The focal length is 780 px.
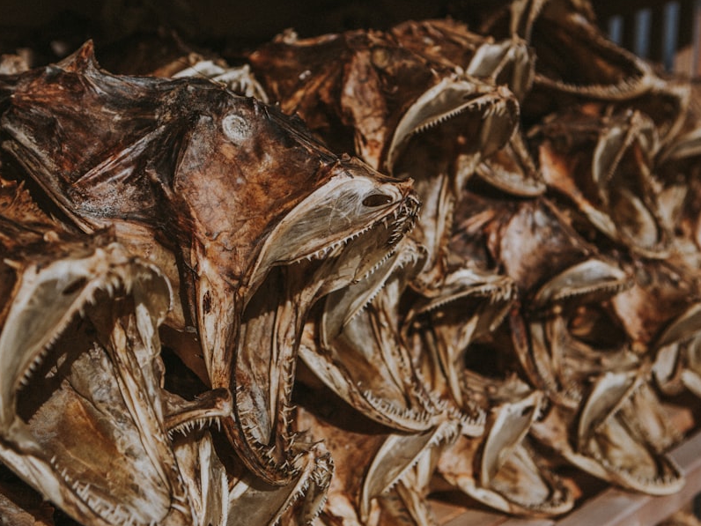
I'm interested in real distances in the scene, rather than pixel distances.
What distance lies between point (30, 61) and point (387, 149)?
22.6 inches

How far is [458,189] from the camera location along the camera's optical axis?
951 millimetres

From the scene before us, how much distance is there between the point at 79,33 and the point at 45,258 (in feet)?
2.12

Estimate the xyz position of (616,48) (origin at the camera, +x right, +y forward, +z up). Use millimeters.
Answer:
(424, 1248, 343)

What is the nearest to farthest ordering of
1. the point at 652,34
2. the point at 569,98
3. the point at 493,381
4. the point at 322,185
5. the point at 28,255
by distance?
the point at 28,255, the point at 322,185, the point at 493,381, the point at 569,98, the point at 652,34

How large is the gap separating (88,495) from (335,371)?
32 cm

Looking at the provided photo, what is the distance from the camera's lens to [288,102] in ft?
2.79

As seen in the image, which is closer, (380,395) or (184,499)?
(184,499)

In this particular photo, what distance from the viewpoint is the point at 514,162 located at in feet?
3.59

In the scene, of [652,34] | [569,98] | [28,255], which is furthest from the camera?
[652,34]

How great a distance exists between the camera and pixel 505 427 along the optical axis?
103cm

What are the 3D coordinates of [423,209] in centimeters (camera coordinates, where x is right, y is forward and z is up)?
(9, 92, 6)

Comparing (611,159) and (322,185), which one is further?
(611,159)

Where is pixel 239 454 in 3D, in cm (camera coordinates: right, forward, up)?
(-9, 64, -16)

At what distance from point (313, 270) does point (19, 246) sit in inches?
9.7

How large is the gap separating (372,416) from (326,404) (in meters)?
0.07

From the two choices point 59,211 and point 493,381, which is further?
point 493,381

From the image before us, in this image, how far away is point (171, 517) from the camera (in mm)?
537

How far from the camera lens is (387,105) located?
836 millimetres

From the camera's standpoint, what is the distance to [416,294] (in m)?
0.93

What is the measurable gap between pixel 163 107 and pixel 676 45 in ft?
5.43

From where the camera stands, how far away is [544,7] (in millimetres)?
1177

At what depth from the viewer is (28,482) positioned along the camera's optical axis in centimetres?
50
